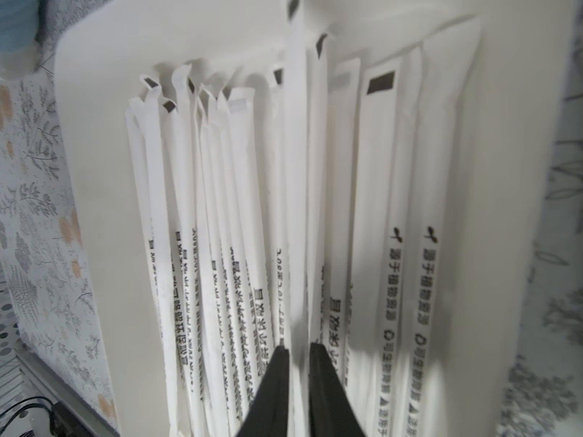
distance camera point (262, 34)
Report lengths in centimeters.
about 9.8 cm

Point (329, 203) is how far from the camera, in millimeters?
about 95 mm

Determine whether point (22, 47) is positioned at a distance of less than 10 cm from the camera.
nope

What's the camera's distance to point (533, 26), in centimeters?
about 6.3 cm

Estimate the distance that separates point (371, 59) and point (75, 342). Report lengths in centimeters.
about 42.6 cm

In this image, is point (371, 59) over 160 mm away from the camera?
nope

